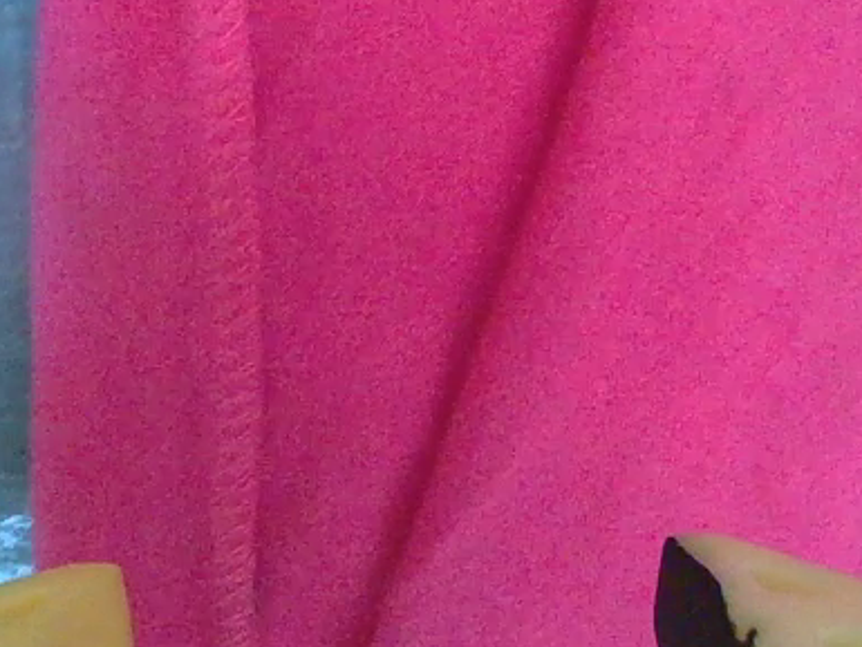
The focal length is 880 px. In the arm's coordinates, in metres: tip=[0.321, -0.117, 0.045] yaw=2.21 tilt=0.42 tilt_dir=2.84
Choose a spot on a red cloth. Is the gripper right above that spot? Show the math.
Red cloth: pixel (572, 153)
Spot straight below the gripper: (315, 462)
Gap right in the image ≈ 0.039 m
Gap up in the image ≈ 0.041 m
Image right, in the arm's axes = (cos(yaw), sin(yaw)) = (cos(2.21), sin(2.21)) = (-0.597, 0.803)
Image up, in the arm's axes = (-sin(yaw), cos(yaw)) = (-0.803, -0.597)
Move = gap right × image right + gap up × image up = 0.039 × (-0.597, 0.803) + 0.041 × (-0.803, -0.597) = (-0.056, 0.007) m
Target = tip + move = (0.321, -0.117) + (-0.056, 0.007) = (0.265, -0.110) m
Length of the move = √((-0.056)² + 0.007²) = 0.056 m
Lined up (within 0.02 m)? 0.056 ≥ 0.02, so no
